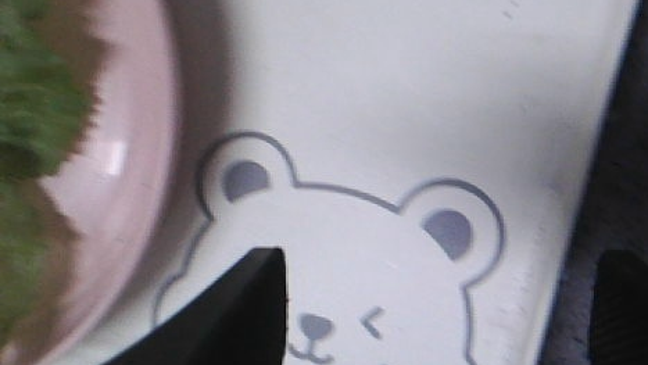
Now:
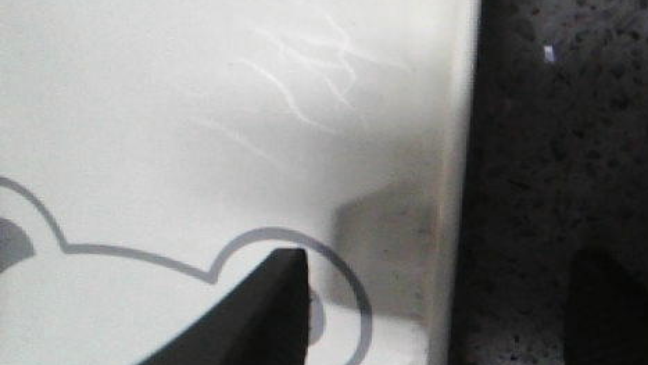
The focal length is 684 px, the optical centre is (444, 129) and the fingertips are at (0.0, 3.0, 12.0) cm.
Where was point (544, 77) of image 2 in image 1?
[641, 100]
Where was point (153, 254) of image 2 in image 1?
[360, 192]
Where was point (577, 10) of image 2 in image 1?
out of view
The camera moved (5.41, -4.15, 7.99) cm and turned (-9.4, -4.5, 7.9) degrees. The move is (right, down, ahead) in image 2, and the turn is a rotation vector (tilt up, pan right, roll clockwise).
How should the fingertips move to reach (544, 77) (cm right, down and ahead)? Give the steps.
Same point in image 1: (641, 100)
Lens distortion: small
With the camera's turn undone = (641, 100) rotated by (9.4, 4.5, -7.9) degrees = (692, -49)
Shift in x = 692 - 544 = 148 px
Pixels from centre = 692 - 444 = 248 px
Depth = (focal length * move right - pixels from centre * move ahead) / shift = (684 * 5.41 - 248 * 7.99) / 148 = (3700.44 - 1981.52) / 148 = 1718.92 / 148 = 11.6 cm
Right of the camera = (x - centre x) * depth / focal length = (544 - 444) * 11.6 / 684 = 1.7 cm
Down from the camera = (y - centre y) * depth / focal length = (77 - 129) * 11.6 / 684 = -0.9 cm
From the fingertips = (right, down, depth) - fingertips = (1.7, -0.9, 11.6) - (0.0, 3.0, 12.0) = (1.7, -3.9, -0.4) cm
Is that point where the fingertips would close? no
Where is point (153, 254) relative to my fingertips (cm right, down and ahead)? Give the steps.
Same point in image 1: (360, 192)
Lens distortion: small
With the camera's turn undone = (360, 192) rotated by (9.4, 4.5, -7.9) degrees = (416, 87)
Shift in x = 416 - 153 = 263 px
Pixels from centre = 416 - 444 = -28 px
Depth = (focal length * move right - pixels from centre * move ahead) / shift = (684 * 5.41 - (-28) * 7.99) / 263 = (3700.44 - (-223.72)) / 263 = 3924.16 / 263 = 14.9 cm
Right of the camera = (x - centre x) * depth / focal length = (153 - 444) * 14.9 / 684 = -6.3 cm
Down from the camera = (y - centre y) * depth / focal length = (254 - 129) * 14.9 / 684 = 2.7 cm
From the fingertips = (right, down, depth) - fingertips = (-6.3, 2.7, 14.9) - (0.0, 3.0, 12.0) = (-6.3, -0.3, 2.9) cm
Is that point where the fingertips would close? no
